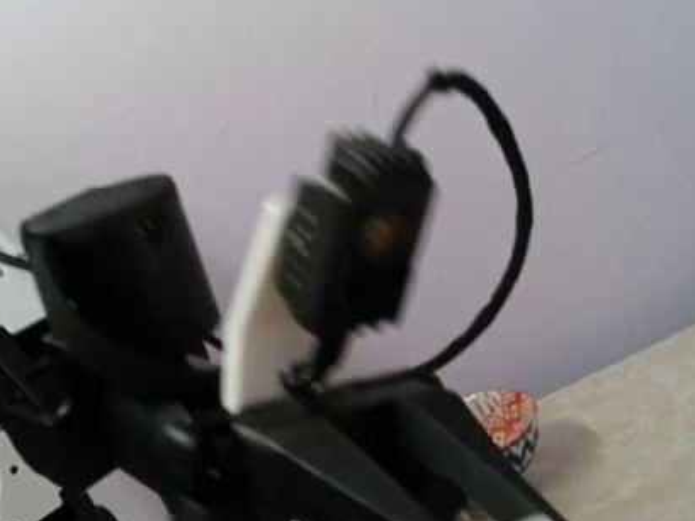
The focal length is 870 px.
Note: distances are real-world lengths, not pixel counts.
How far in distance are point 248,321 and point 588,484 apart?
0.432 m

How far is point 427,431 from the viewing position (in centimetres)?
25.3

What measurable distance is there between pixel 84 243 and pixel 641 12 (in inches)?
26.16

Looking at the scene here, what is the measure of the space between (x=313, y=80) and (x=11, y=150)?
0.891 ft

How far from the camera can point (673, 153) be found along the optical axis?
0.813 meters

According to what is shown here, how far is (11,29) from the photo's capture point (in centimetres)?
70.2

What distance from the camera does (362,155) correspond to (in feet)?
0.750

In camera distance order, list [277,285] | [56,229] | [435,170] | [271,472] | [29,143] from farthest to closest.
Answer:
[435,170]
[29,143]
[56,229]
[277,285]
[271,472]

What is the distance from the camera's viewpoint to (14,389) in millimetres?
350

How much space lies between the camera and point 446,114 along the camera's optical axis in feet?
2.540

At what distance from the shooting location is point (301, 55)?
2.451 feet

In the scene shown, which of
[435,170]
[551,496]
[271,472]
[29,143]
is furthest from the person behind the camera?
[435,170]

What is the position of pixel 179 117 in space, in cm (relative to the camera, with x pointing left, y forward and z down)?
(14.5, 73.8, -12.4)

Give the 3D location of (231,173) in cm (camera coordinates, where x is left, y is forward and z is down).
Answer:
(10.1, 75.3, -7.6)

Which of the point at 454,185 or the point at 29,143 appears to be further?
the point at 454,185

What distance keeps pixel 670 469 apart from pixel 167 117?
19.35 inches

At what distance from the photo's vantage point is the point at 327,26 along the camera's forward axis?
2.448 ft

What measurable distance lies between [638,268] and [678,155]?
0.380 ft

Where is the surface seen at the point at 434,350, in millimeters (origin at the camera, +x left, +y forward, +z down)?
(-80, 801, 83)

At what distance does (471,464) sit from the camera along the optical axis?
9.43 inches

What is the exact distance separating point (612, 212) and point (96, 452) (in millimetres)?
599

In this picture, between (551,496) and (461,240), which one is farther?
(461,240)

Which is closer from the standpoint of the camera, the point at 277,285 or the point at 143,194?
the point at 277,285
